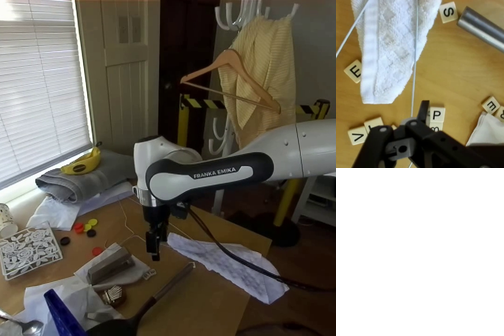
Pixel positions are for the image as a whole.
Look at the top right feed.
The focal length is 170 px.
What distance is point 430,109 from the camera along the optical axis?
0.204 m

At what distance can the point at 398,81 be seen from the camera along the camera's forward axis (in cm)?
18.2

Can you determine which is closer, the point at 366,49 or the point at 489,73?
the point at 366,49

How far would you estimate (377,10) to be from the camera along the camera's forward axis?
17.0cm

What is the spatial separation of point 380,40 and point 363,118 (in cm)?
9.1

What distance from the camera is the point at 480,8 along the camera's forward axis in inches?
7.47

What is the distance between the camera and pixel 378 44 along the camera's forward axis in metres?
0.173

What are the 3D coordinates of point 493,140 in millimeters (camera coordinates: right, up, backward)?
(97, -75, -214)

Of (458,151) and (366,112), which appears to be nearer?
(458,151)

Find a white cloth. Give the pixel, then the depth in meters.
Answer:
(496, 131), 0.210 meters

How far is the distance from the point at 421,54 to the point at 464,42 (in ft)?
0.171

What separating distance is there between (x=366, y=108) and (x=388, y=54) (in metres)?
0.070

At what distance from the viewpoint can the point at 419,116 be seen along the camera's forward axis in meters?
0.130

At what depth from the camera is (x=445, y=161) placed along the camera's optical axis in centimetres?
8.0

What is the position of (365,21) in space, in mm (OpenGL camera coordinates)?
(-51, 59, -172)

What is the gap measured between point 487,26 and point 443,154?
0.146m

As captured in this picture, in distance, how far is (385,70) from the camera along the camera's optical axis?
0.177m

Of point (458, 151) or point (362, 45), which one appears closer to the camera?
point (458, 151)
